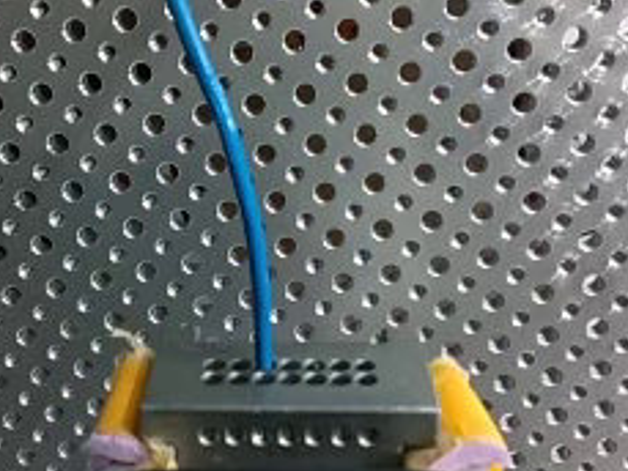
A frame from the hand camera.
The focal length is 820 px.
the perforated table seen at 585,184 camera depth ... 33.2 cm.
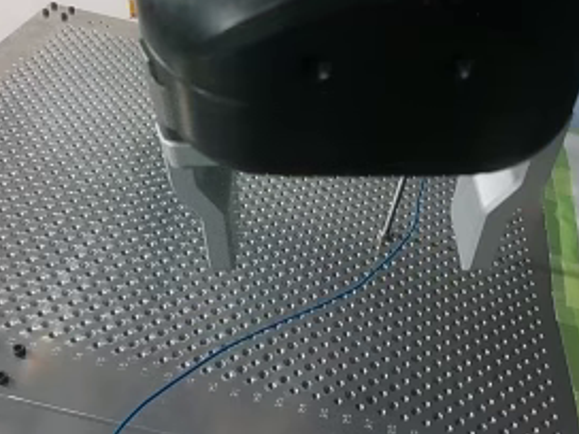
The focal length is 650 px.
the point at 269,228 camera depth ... 73.4 cm.
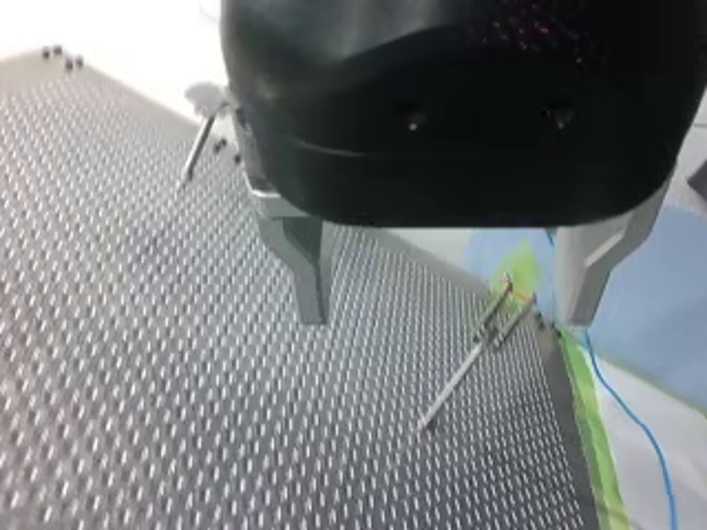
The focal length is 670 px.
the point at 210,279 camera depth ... 67.1 cm.
